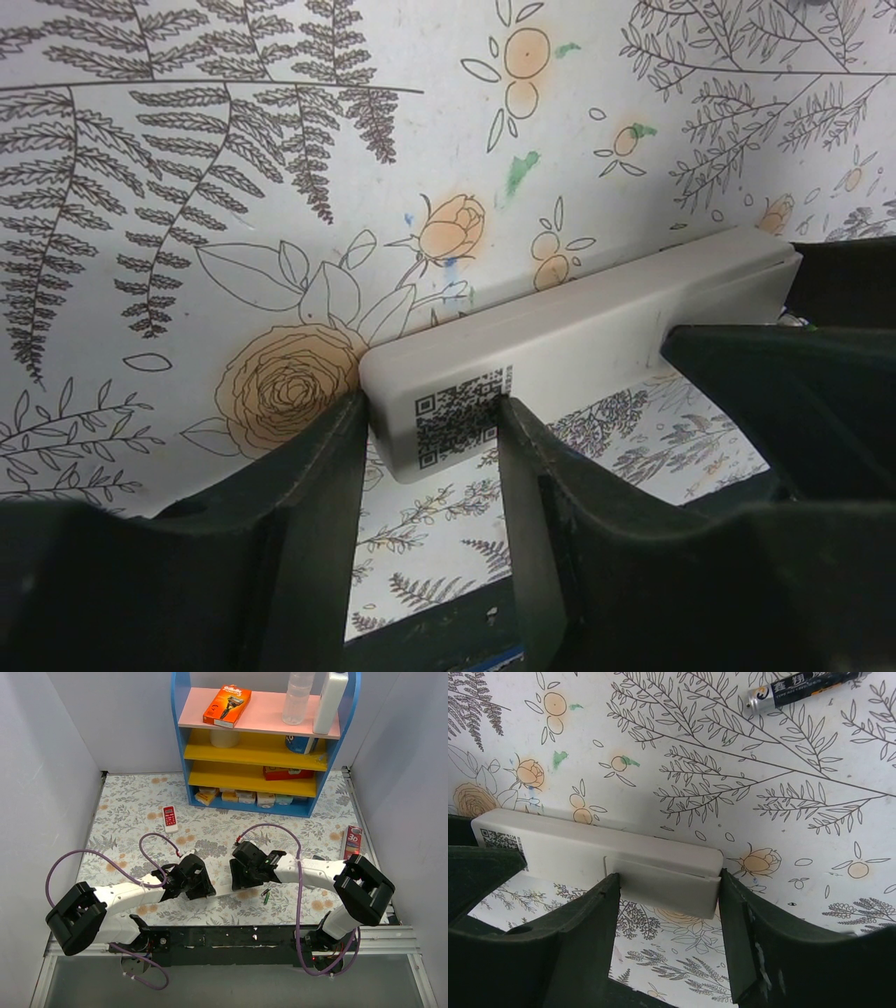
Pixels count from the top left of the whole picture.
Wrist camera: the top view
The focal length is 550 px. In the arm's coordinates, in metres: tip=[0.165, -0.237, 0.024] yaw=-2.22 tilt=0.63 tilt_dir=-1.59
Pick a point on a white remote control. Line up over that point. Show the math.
White remote control: pixel (603, 329)
Going straight down, the gripper lands at: (432, 407)
Gap right in the picture ≈ 0.049 m
Gap up in the picture ≈ 0.017 m
Picture right, in the arm's axes = (cos(yaw), sin(yaw)) = (cos(-2.22), sin(-2.22)) = (-0.605, -0.797)
Picture up, in the arm's axes = (-sin(yaw), cos(yaw)) = (0.797, -0.605)
Move = gap right * picture right + gap up * picture up = 0.049 * (-0.605, -0.797) + 0.017 * (0.797, -0.605) = (-0.016, -0.049) m
Target = tip + move = (0.165, -0.237) + (-0.016, -0.049) = (0.149, -0.286) m
Length of the move = sqrt((-0.016)^2 + (-0.049)^2) = 0.052 m
Lined up before moving (within 0.02 m)? 0.052 >= 0.02, so no
